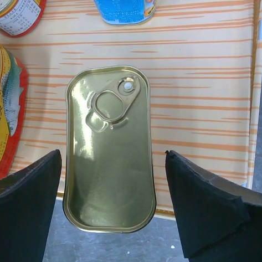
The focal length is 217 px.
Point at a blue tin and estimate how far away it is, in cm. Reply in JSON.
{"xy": [123, 11], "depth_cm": 17.2}
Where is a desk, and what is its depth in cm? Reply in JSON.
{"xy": [204, 83], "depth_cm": 17.0}
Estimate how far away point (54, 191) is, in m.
0.132
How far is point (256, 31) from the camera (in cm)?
16.4
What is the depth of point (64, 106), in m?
0.194
